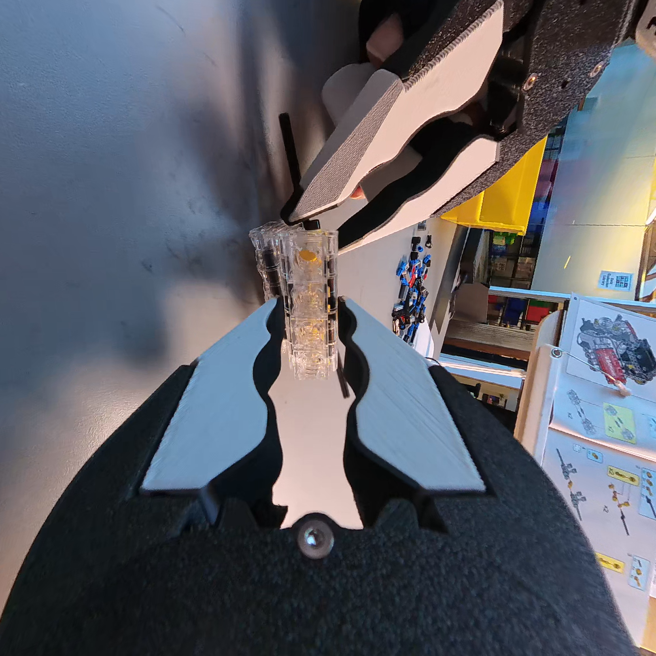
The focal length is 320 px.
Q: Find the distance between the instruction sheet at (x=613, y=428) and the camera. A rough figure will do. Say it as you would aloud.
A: Thirty-seven centimetres.
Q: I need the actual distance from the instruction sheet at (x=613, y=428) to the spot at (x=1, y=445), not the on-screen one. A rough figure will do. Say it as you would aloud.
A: Fifty-one centimetres.
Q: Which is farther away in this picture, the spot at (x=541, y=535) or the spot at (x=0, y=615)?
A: The spot at (x=0, y=615).
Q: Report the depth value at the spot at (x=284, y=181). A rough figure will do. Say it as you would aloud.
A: Sixteen centimetres.
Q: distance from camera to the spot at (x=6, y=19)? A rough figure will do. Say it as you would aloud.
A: Seven centimetres.
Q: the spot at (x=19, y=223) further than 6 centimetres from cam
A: Yes.
